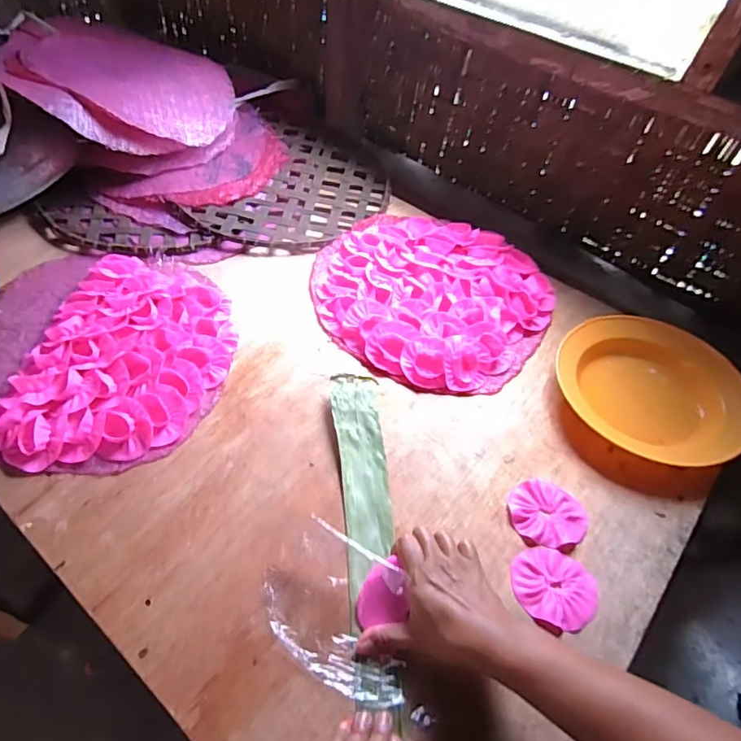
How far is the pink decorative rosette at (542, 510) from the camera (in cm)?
55.2
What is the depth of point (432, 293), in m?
0.718
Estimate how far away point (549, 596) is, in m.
0.501
